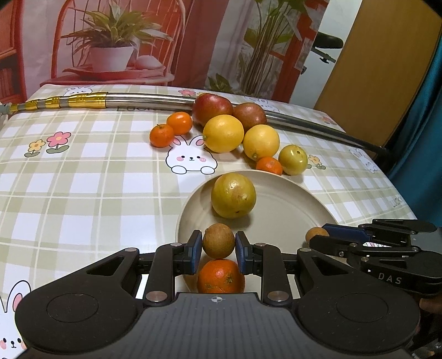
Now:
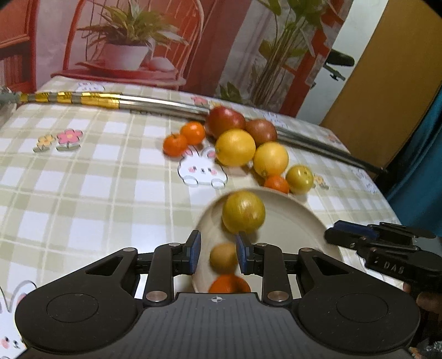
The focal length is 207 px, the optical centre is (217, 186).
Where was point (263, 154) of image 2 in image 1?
[252, 137]
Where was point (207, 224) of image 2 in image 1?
[196, 209]
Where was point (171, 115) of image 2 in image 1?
[158, 109]
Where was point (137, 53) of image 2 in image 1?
[123, 54]
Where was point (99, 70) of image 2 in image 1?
[87, 75]
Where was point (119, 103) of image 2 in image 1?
[105, 101]
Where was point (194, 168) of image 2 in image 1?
[182, 156]
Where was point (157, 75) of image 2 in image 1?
[145, 73]
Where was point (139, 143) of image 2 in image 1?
[126, 138]
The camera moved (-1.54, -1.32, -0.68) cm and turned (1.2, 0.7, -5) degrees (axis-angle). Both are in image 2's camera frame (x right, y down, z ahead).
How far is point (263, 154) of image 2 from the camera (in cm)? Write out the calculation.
In image 1: (252, 137)
Lens distortion: small
Without the rotation = (252, 137) rotated by (-1.2, -0.7, 5) degrees = (253, 145)
Parallax in x = 253 - 263 = -10 px
Pixels from centre = 253 - 217 = 36 px
Depth = (focal length * move right - pixels from centre * move ahead) / parallax = (207 * (-1.54) - 36 * (-0.68)) / (-10) = (-318.78 - (-24.48)) / (-10) = -294.3 / (-10) = 29.4 cm
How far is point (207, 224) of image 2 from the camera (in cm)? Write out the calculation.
In image 1: (196, 209)
Lens distortion: small
Without the rotation = (196, 209) rotated by (-1.2, -0.7, 5) degrees = (191, 211)
Parallax in x = 191 - 207 = -16 px
Pixels from centre = 191 - 217 = -26 px
Depth = (focal length * move right - pixels from centre * move ahead) / parallax = (207 * (-1.54) - (-26) * (-0.68)) / (-16) = (-318.78 - 17.68) / (-16) = -336.46 / (-16) = 21.0 cm
